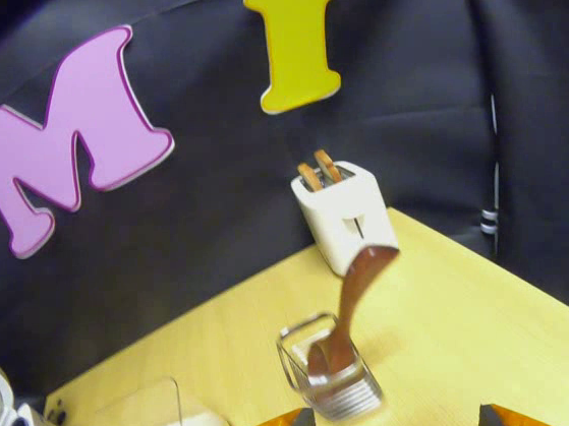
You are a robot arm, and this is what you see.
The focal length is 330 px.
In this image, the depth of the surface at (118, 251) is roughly 54 cm.
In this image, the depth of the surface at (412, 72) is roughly 55 cm.
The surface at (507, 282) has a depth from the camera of 35 cm.
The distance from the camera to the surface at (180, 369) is 50 cm.
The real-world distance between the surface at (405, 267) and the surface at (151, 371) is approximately 52 cm.
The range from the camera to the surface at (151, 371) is 53 cm.
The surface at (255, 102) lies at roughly 54 cm from the camera.
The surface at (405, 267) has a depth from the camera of 48 cm.
